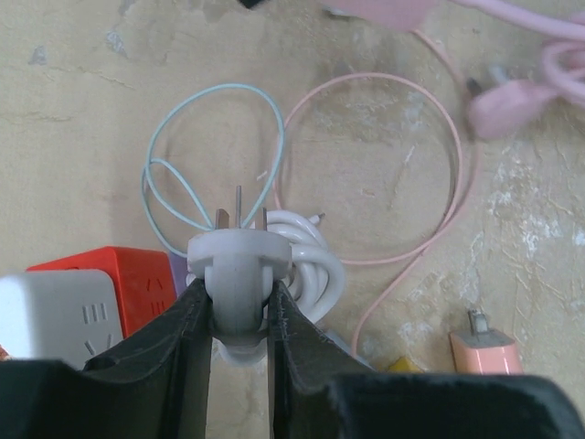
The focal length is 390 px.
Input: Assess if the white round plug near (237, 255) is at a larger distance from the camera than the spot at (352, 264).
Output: no
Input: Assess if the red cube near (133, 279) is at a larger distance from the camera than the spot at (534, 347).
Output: no
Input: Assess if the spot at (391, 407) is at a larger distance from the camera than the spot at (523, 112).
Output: no
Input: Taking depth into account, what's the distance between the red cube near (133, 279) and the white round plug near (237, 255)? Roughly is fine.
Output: 5 inches
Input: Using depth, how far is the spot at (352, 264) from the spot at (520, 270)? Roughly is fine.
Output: 4 inches
